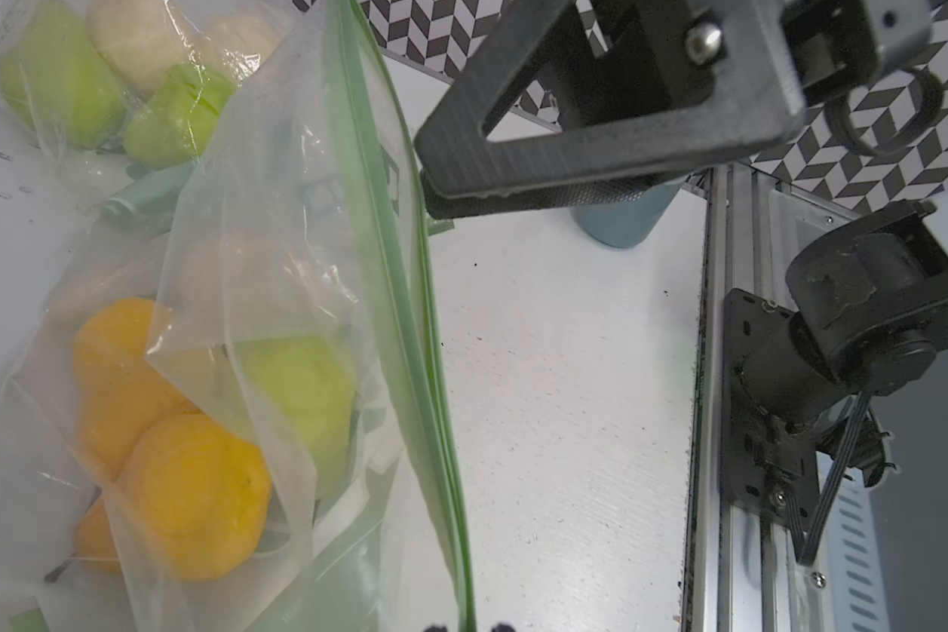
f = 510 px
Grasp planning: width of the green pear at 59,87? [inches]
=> 2.7 in
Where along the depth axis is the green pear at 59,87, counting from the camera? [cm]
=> 33.7 cm
